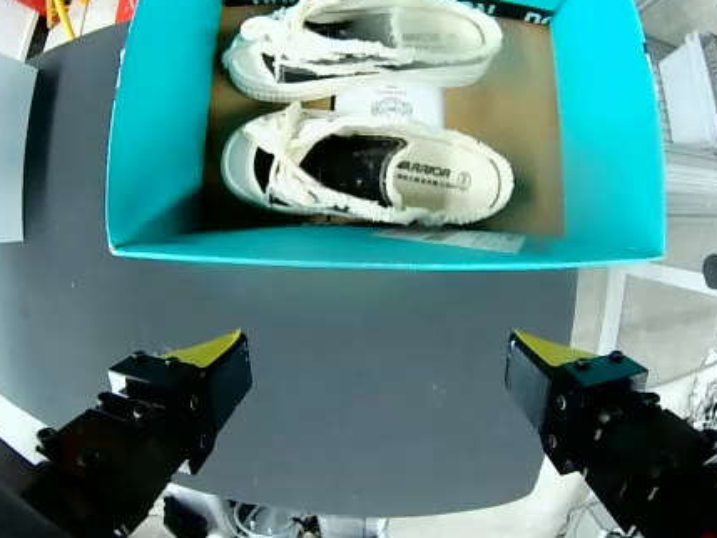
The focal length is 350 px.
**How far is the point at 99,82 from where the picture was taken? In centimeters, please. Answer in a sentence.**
From the viewpoint of this photo, the point at 99,82 is 33.6 cm away.

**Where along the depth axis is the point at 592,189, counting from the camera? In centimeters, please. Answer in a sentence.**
The point at 592,189 sits 26.8 cm from the camera.

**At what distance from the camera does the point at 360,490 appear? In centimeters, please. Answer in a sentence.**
The depth of the point at 360,490 is 40.1 cm.

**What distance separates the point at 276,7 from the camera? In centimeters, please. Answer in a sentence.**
The distance between the lens and the point at 276,7 is 30.8 cm.

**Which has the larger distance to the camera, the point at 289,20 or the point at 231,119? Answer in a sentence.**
In terms of distance to the camera, between the point at 289,20 and the point at 231,119 the larger belongs to the point at 231,119.

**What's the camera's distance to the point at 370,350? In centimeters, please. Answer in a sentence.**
The point at 370,350 lies at roughly 36.5 cm from the camera.

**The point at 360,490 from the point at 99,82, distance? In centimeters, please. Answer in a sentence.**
The point at 360,490 and the point at 99,82 sit about 64.6 cm from each other.

